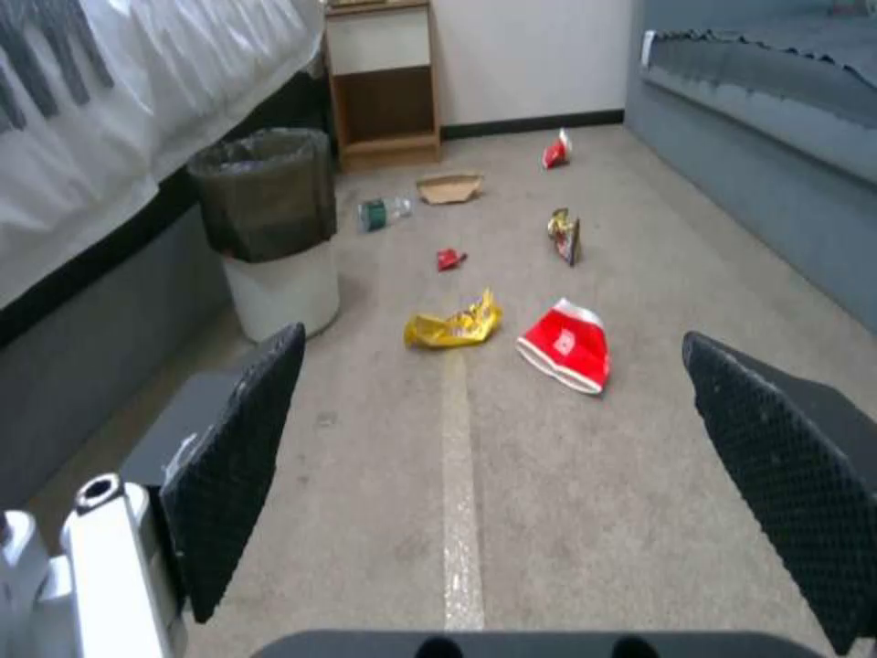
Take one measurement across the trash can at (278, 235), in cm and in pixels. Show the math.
True size ≈ 20.4 cm
Edges: (218, 253), (335, 219)
Apparent size = √((335 - 218)² + (253 - 219)²) = 122 px
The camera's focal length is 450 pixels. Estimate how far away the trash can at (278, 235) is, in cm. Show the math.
Distance = focal length · true size / apparent size = 450 · 20.4 / 122 = 75.2 cm
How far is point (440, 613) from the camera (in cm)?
43.9
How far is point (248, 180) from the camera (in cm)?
69.9
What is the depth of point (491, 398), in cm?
67.4
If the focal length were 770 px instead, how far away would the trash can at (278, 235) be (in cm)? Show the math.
Distance = focal length · true size / apparent size = 770 · 20.4 / 122 = 128.8 cm
